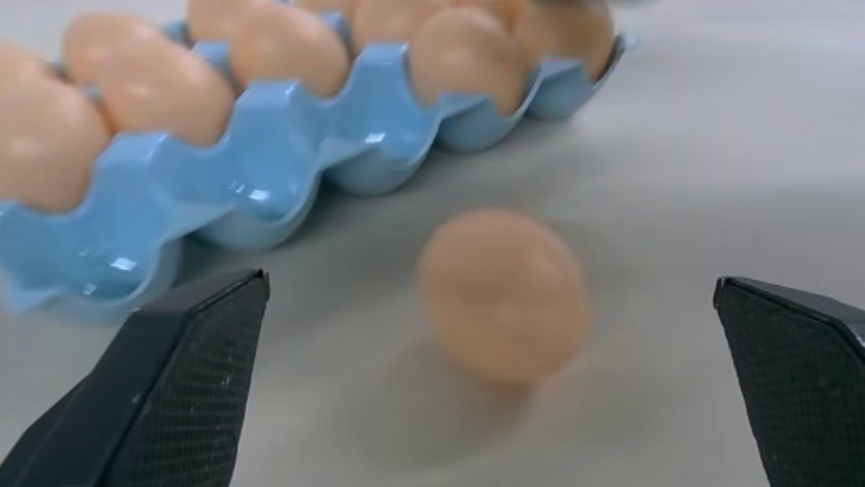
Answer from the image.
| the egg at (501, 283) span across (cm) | 4.1 |
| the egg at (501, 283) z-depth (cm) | 16.2 |
